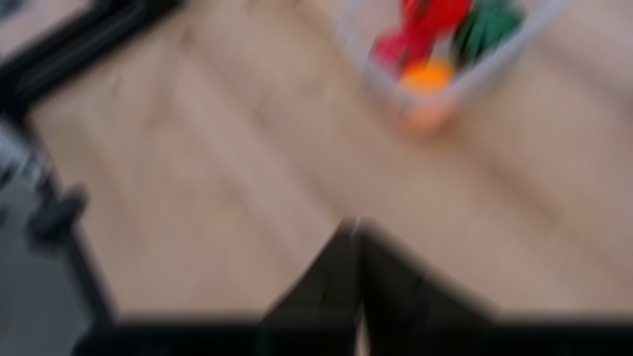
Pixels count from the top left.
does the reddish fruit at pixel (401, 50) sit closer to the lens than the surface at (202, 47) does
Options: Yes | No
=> Yes
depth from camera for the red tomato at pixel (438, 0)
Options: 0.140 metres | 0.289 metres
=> 0.289 metres
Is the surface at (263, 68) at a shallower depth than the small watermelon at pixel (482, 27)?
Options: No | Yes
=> No
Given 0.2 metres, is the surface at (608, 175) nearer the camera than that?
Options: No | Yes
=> No
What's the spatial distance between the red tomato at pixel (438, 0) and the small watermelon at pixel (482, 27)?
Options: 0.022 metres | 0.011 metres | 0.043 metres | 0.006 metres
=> 0.043 metres
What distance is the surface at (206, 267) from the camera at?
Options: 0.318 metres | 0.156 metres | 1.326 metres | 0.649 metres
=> 0.318 metres
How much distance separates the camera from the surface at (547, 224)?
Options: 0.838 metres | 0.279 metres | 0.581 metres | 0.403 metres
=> 0.279 metres
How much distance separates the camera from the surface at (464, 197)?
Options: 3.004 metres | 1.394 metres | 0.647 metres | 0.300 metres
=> 0.300 metres
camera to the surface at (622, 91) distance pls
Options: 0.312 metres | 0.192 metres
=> 0.312 metres
